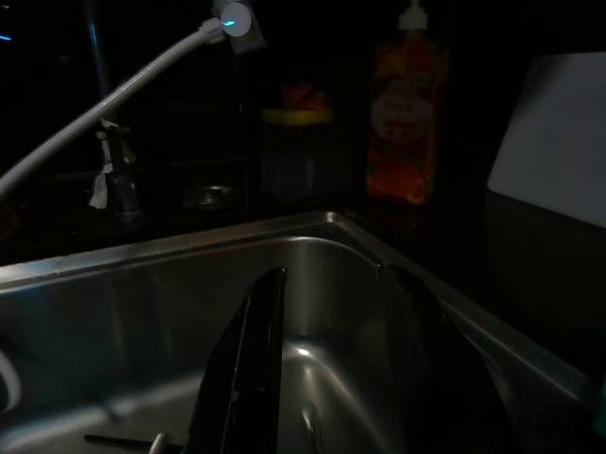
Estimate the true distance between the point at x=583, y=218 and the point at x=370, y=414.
~36.2 cm

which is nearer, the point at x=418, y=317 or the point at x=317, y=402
the point at x=418, y=317

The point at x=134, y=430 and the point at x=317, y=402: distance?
~22.8 cm

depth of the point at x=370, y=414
~44.6 cm

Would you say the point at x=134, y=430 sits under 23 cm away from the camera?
no

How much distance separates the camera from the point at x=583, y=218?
~47.0 cm

